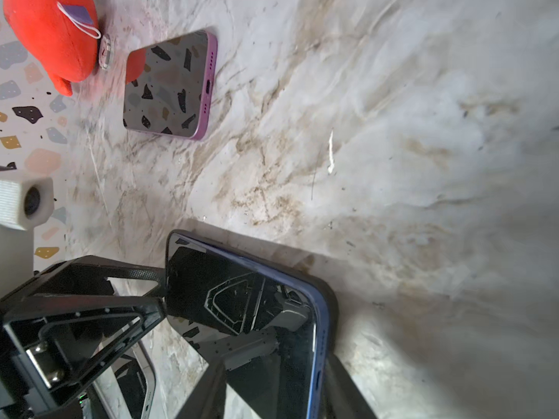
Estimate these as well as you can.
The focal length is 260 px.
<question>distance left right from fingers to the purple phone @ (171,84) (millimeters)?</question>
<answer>left: 82 mm</answer>
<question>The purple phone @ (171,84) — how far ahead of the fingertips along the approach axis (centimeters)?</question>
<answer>17.5 cm</answer>
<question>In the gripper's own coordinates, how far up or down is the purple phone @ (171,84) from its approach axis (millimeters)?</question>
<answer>up: 88 mm</answer>
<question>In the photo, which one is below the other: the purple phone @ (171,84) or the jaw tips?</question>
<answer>the jaw tips</answer>
